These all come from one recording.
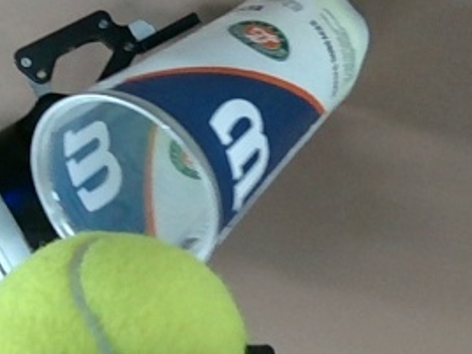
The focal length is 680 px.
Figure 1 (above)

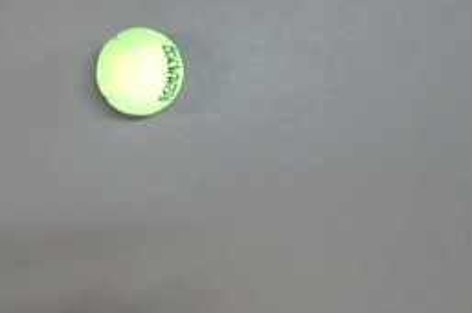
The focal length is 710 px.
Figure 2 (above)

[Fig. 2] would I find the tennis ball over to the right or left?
left
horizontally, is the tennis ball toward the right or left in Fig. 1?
left
